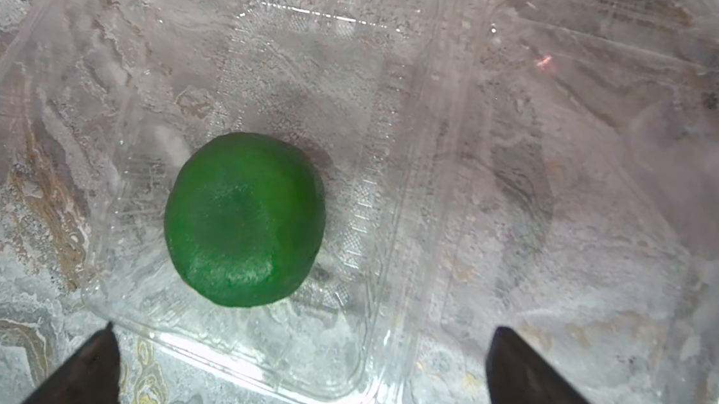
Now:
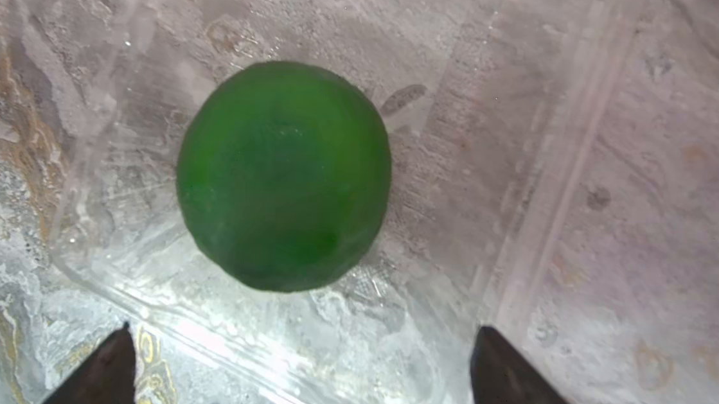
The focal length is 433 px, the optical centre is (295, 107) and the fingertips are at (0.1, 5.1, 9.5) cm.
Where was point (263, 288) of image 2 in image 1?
[228, 305]
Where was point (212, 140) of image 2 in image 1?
[186, 198]
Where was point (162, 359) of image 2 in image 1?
[155, 361]
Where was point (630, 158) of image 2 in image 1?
[503, 174]
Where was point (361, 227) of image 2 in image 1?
[294, 253]
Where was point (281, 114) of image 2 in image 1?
[232, 176]
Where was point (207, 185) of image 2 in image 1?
[183, 231]
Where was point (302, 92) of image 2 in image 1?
[246, 158]
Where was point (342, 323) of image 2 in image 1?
[290, 323]
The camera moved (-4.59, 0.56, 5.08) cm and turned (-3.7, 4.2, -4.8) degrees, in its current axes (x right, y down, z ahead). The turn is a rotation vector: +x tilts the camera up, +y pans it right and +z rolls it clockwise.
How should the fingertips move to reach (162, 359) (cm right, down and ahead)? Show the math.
In image 1: (155, 361)
Lens distortion: small
Corrected for the turn = (155, 361) rotated by (3.7, -4.2, 4.8) degrees = (105, 318)
Disparity in x = 105 - 162 = -57 px
Pixels from centre = 105 - 295 = -190 px
Depth = (focal length · move right - pixels from centre · move ahead) / disparity = (433 · (-4.59) - (-190) · 5.08) / (-57) = (-1987.47 - (-965.2)) / (-57) = -1022.27 / (-57) = 17.9 cm
Right of the camera ≈ -5.5 cm
Down from the camera ≈ 9.7 cm
From the fingertips = (right, down, depth) - fingertips = (-5.5, 9.7, 17.9) - (0.1, 5.1, 9.5) = (-5.6, 4.6, 8.4) cm
Between the fingers? no
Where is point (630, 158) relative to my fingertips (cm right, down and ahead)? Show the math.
In image 1: (503, 174)
Lens distortion: small
Corrected for the turn = (503, 174) rotated by (3.7, -4.2, 4.8) degrees = (459, 159)
Disparity in x = 459 - 630 = -171 px
Pixels from centre = 459 - 295 = 164 px
Depth = (focal length · move right - pixels from centre · move ahead) / disparity = (433 · (-4.59) - 164 · 5.08) / (-171) = (-1987.47 - 833.12) / (-171) = -2820.59 / (-171) = 16.5 cm
Right of the camera ≈ 12.7 cm
Down from the camera ≈ 1.8 cm
From the fingertips = (right, down, depth) - fingertips = (12.7, 1.8, 16.5) - (0.1, 5.1, 9.5) = (12.6, -3.3, 7.0) cm
Between the fingers? no
